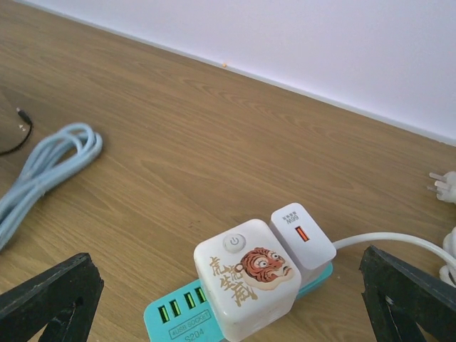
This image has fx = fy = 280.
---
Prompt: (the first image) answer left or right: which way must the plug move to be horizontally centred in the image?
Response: left

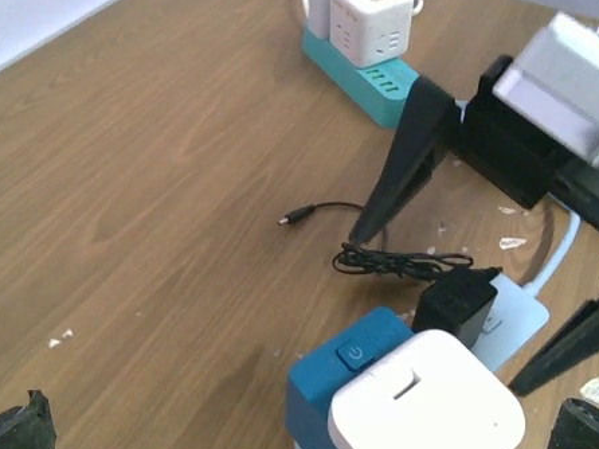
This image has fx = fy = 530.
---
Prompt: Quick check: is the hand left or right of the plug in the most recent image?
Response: left

